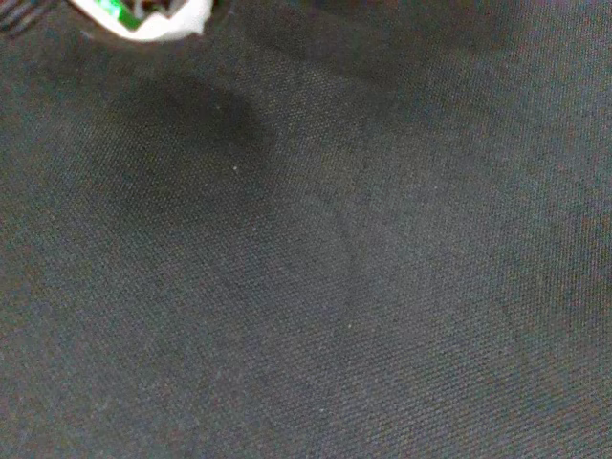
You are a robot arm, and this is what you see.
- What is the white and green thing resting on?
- dark woven fabric
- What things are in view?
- dark fabric, a partly seen white and green object, dark prongs at the top left corner
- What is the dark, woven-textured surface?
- fabric
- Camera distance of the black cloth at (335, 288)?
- about 11.5cm
